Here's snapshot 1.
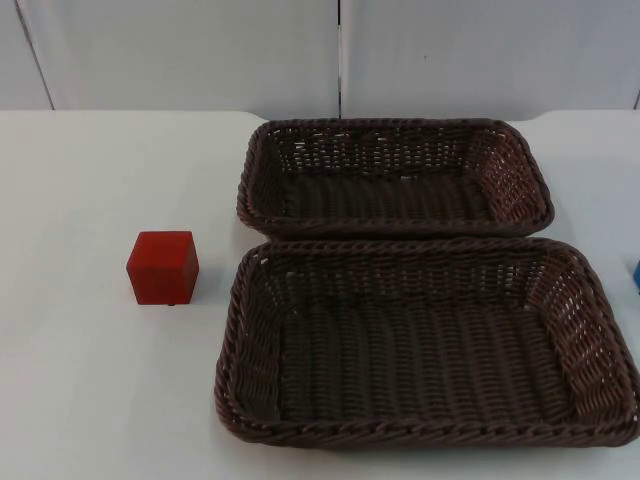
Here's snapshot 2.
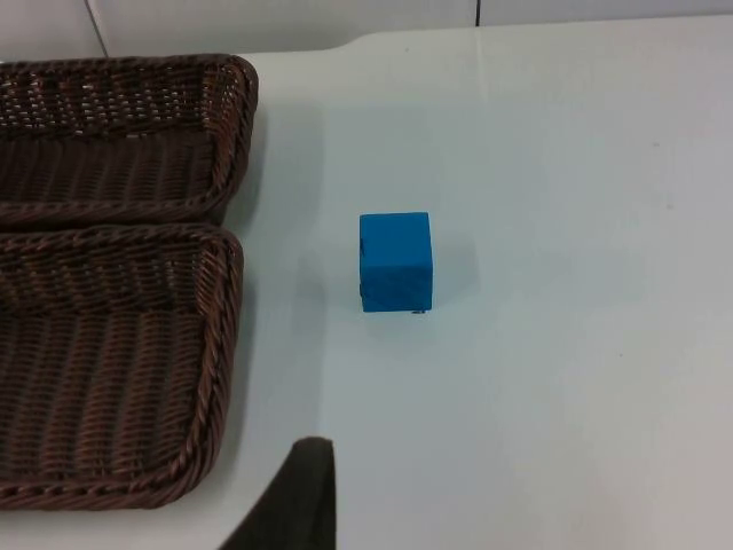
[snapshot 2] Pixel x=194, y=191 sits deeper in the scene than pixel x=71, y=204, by 3.1 inches.
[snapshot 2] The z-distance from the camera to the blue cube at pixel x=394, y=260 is 17.8 inches.
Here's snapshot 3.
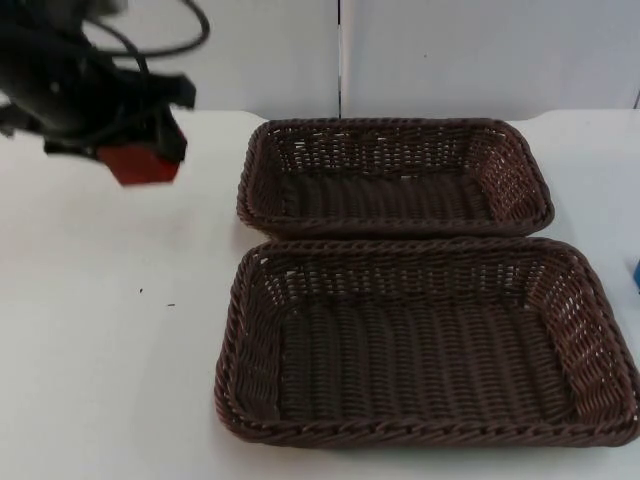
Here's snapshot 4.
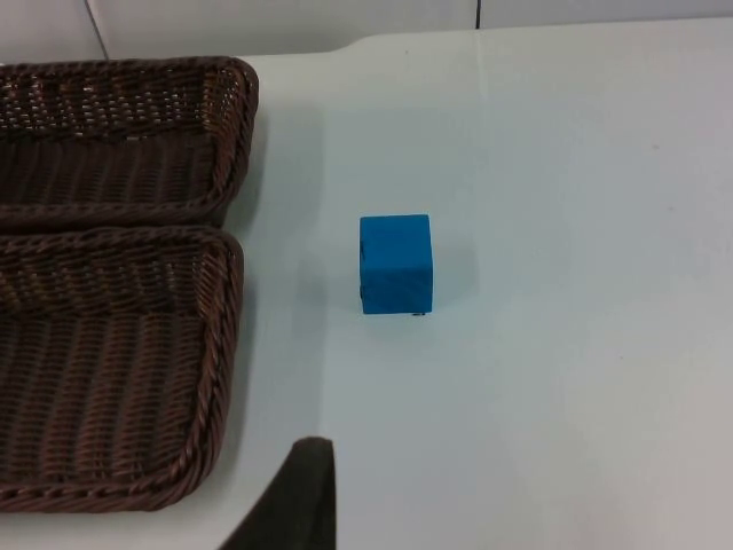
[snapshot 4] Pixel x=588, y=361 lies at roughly 17.7 inches from the camera.
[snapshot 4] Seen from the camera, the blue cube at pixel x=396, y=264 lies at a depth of 17.8 inches.
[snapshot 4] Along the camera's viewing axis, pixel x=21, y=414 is 17.3 inches out.
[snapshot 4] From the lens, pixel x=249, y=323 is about 19.3 inches away.
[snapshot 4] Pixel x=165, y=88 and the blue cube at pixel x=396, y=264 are 11.2 inches apart.
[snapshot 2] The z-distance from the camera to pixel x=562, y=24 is 28.0 inches.
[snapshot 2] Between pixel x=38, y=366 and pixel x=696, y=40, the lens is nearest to pixel x=38, y=366.
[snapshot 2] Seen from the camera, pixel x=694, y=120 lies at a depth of 23.5 inches.
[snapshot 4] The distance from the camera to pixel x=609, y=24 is 27.9 inches.
